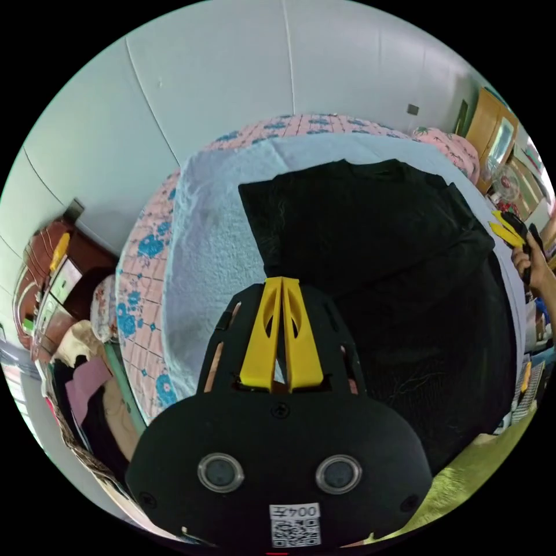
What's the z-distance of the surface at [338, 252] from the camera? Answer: ~11.2 inches
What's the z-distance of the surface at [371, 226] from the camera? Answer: ~11.9 inches
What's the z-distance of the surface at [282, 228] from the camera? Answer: ~12.1 inches
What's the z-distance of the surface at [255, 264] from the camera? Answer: ~12.7 inches
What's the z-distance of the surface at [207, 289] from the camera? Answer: ~12.1 inches
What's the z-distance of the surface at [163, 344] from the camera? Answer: ~9.7 inches
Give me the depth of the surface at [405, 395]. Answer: ~7.8 inches
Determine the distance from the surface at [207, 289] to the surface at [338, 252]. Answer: ~10.3 inches
